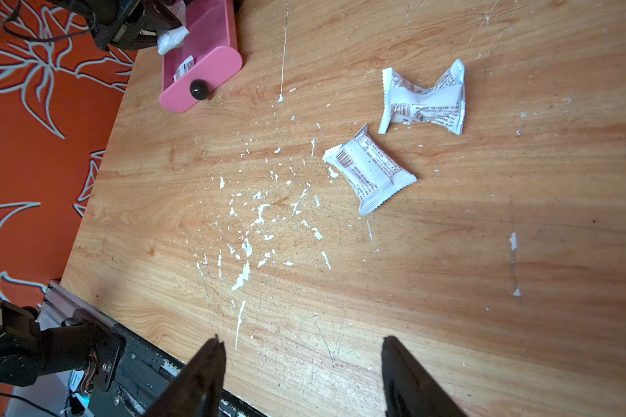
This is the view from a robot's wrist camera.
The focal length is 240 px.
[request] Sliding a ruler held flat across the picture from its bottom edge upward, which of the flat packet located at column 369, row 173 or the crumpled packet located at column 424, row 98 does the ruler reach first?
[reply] the flat packet
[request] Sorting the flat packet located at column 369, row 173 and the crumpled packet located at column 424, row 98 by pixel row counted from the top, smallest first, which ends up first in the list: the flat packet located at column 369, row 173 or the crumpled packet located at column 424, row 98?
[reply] the crumpled packet
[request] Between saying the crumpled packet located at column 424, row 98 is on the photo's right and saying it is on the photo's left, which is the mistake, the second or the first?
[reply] the second
